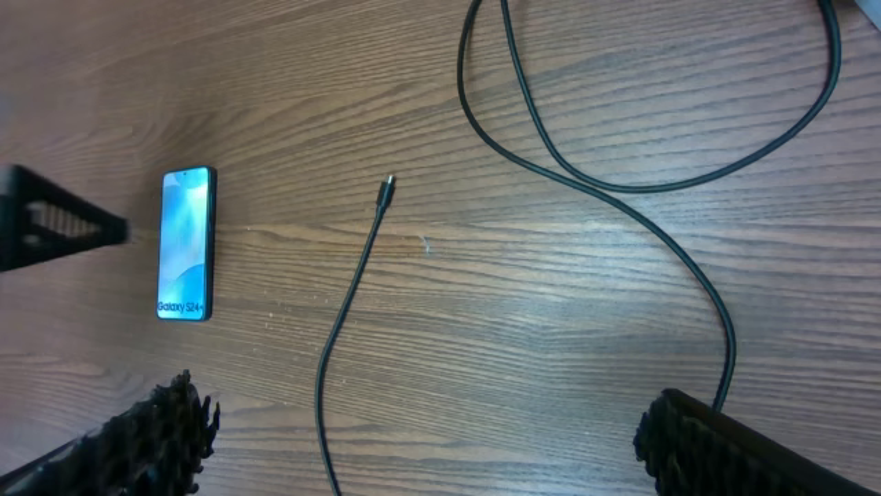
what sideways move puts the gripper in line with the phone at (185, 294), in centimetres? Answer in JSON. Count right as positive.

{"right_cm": -25.7}

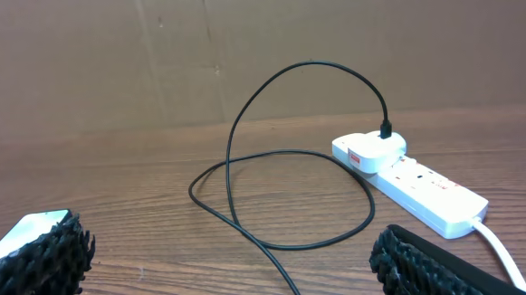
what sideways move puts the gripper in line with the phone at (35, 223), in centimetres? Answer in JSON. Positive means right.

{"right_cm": -29.0}

